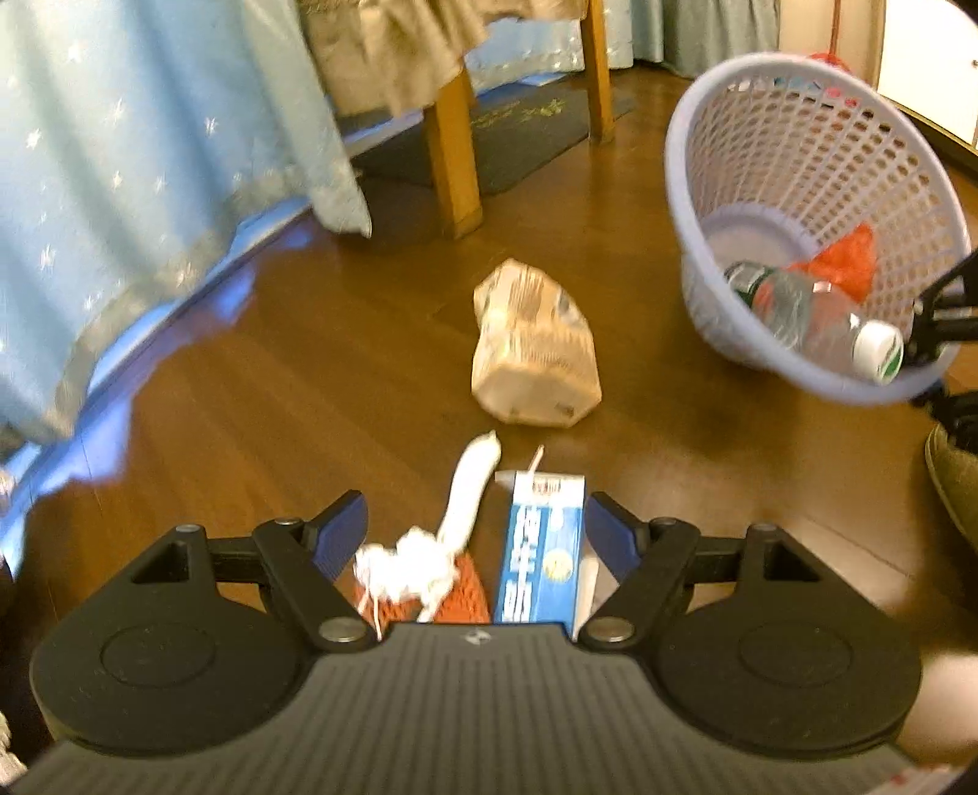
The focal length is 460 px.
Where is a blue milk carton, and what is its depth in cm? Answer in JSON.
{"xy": [538, 550], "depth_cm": 28.5}
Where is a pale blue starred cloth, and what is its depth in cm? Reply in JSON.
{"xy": [154, 184], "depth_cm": 43.7}
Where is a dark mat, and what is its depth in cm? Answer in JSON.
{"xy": [519, 134], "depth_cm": 76.6}
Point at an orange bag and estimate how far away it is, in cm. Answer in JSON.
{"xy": [840, 260], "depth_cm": 26.6}
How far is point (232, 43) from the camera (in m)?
0.42
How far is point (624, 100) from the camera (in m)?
0.87
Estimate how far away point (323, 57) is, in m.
0.41
